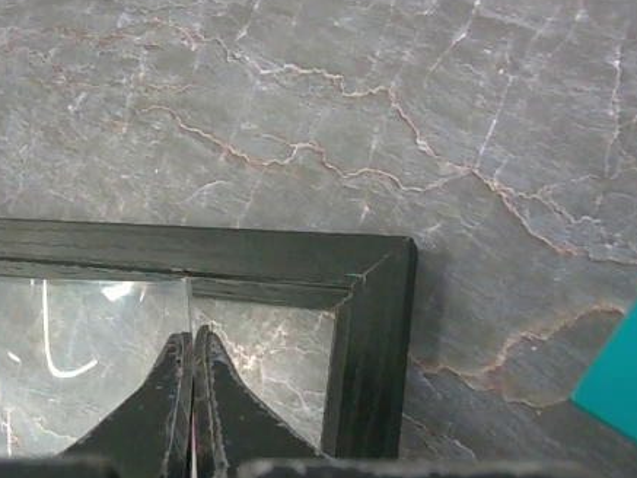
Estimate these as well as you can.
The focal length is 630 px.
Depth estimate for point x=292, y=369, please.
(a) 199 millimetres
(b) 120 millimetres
a
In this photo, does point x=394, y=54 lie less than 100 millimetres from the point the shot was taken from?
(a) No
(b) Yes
a
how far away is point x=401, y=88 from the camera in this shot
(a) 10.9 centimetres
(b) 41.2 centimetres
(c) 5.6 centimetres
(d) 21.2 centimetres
d
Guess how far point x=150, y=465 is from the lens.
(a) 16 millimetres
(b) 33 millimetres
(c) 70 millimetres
c
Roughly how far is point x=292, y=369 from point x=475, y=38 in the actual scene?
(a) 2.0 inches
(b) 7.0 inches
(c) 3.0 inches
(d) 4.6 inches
d
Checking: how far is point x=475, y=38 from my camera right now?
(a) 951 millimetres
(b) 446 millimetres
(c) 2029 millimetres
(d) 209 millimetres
d
